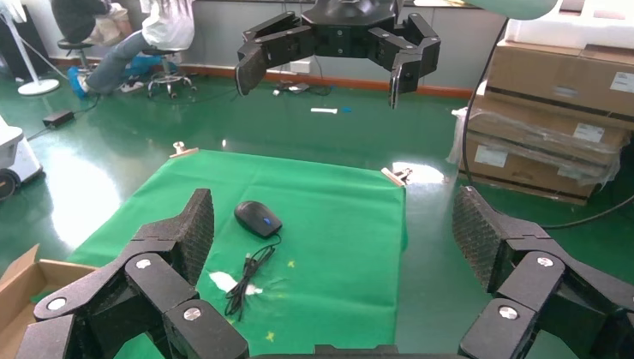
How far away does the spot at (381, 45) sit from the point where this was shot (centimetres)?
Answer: 27 cm
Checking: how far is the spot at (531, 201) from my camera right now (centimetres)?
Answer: 188 cm
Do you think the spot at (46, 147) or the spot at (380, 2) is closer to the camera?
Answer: the spot at (380, 2)
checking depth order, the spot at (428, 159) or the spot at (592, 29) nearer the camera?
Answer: the spot at (592, 29)
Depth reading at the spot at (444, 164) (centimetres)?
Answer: 221 cm
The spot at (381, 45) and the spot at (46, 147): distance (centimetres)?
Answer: 270 cm
